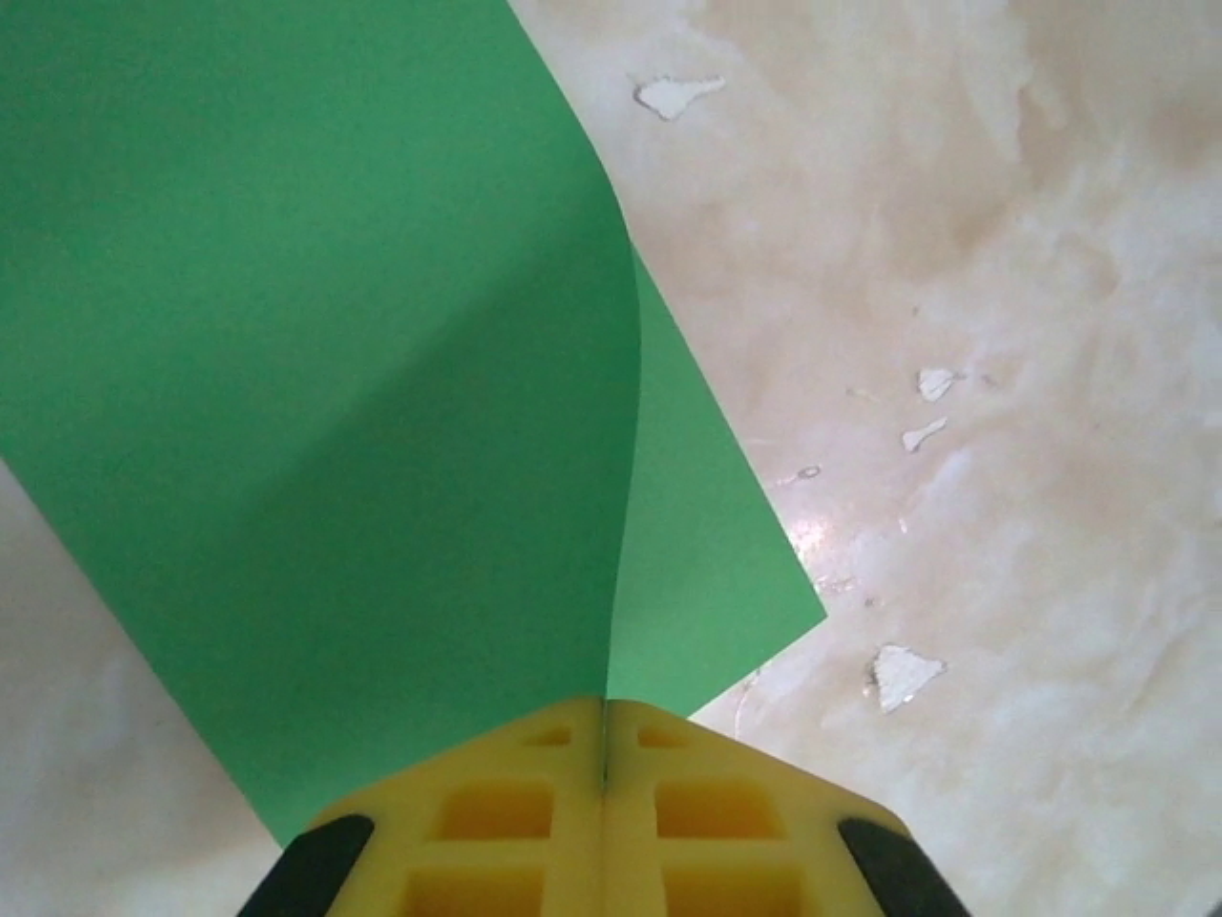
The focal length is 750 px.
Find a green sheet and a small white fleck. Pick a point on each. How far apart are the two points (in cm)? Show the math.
Green sheet: at (363, 419), depth ≈ 11.8 cm
Small white fleck: at (913, 438), depth ≈ 14.5 cm
Gap in the image plane ≈ 9.8 cm
Depth gap = 14.5 - 11.8 = 2.7 cm
Distance = sqrt(gap in the image plane^2 + depth gap^2) = sqrt(9.8^2 + 2.7^2) = 10.2 cm
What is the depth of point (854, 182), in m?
0.138
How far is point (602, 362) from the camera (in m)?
0.127
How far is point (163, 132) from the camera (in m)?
0.108
